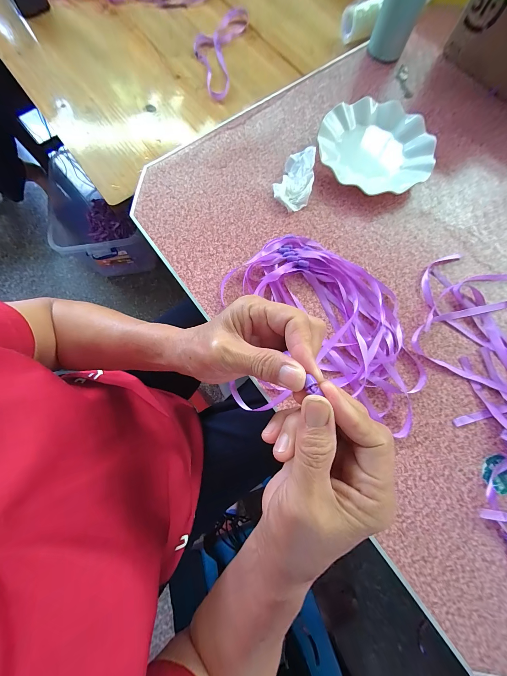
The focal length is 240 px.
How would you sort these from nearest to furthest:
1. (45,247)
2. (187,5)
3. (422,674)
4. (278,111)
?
(278,111) < (187,5) < (422,674) < (45,247)

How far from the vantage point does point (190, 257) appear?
0.368 meters

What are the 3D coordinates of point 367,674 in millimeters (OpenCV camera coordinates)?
(407, 1200, 862)

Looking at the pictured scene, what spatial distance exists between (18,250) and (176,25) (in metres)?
1.227

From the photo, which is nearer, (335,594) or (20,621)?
(20,621)

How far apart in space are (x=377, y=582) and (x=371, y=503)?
3.892ft

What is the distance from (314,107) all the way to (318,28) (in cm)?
24.9

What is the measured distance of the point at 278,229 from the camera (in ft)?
1.250

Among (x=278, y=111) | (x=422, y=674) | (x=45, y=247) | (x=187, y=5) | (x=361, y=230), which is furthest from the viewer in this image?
(x=45, y=247)

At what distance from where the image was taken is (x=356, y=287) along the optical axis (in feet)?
1.160

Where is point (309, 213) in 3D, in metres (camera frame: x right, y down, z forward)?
(0.089, -0.200, 0.386)

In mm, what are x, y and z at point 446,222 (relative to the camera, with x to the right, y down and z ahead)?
(309, -185, 386)

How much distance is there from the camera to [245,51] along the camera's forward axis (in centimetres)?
48.6

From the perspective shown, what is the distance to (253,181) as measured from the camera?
0.398m

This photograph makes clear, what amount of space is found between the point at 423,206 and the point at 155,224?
431 mm

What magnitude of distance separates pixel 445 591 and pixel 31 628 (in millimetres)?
397

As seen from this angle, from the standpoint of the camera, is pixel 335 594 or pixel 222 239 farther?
pixel 335 594

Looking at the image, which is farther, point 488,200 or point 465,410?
point 488,200

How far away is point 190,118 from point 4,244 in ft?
4.250

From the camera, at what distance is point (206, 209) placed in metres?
0.387

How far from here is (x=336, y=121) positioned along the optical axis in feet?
1.307

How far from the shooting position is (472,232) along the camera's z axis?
38.2 cm

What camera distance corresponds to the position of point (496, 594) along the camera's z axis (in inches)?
11.01
